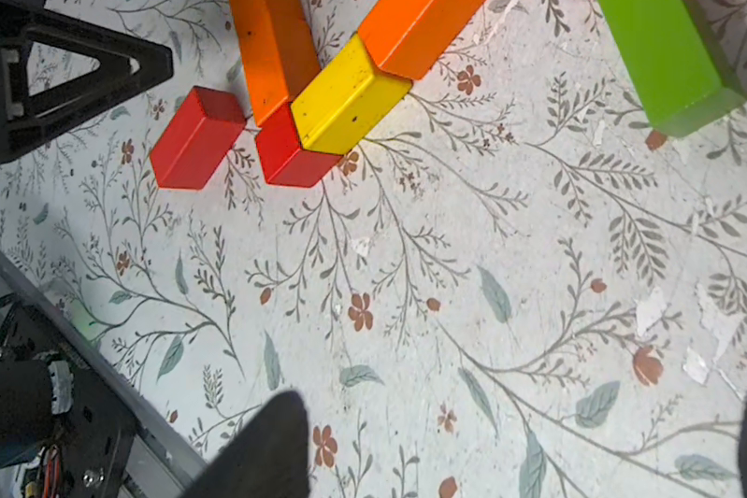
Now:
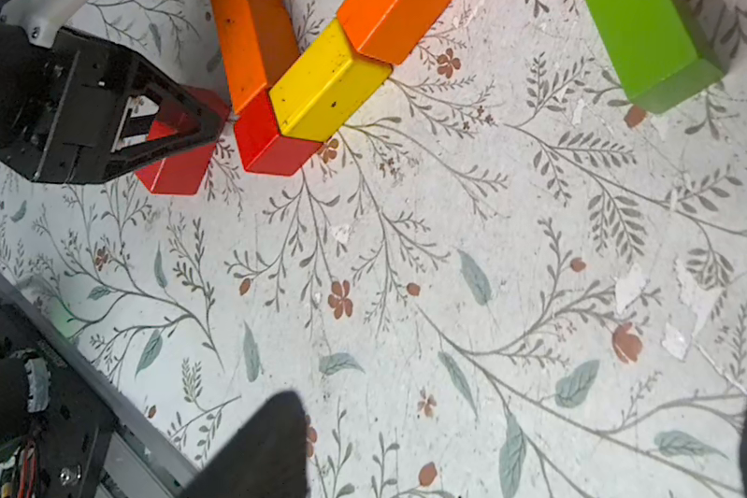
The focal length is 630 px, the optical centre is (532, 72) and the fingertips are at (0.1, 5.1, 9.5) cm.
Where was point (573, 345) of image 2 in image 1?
[593, 366]
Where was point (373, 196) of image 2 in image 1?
[393, 210]
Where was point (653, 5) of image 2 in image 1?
[675, 30]
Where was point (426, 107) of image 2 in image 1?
[447, 123]
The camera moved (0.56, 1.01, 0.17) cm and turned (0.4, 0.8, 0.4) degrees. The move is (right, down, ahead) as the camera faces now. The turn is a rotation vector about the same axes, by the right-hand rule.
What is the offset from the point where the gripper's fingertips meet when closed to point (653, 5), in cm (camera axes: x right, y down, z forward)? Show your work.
In image 1: (675, 30)
Lens distortion: small
With the camera's turn undone = (675, 30) rotated by (-0.4, -0.8, -0.4) degrees = (665, 34)
Shift in y = 34 - 5 = 29 px
Pixels from centre = 34 - 72 = -38 px
Depth = (focal length * move down - pixels from centre * move ahead) / shift = (630 * 1.01 - (-38) * 0.17) / 29 = (636.3 - (-6.46)) / 29 = 642.76 / 29 = 22.2 cm
Right of the camera ≈ 4.2 cm
Down from the camera ≈ -2.2 cm
From the fingertips = (right, down, depth) - fingertips = (4.2, -2.2, 22.2) - (0.1, 5.1, 9.5) = (4.1, -7.3, 12.7) cm
Would the fingertips close on that exact spot? no
